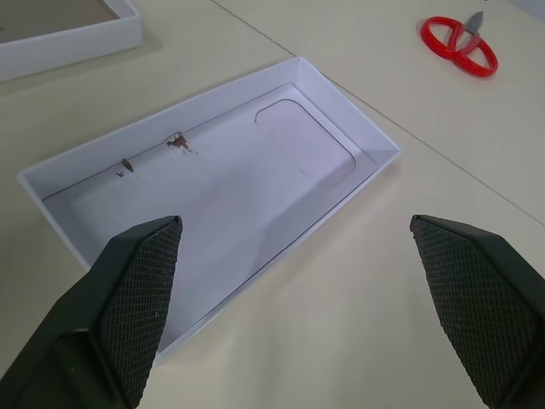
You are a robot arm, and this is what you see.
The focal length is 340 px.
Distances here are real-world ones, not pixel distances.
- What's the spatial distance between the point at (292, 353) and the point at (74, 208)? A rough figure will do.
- About 14 centimetres
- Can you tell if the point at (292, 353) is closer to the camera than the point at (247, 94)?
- Yes
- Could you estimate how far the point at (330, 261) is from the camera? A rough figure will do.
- About 21 centimetres
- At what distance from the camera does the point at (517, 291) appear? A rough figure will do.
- About 6 centimetres
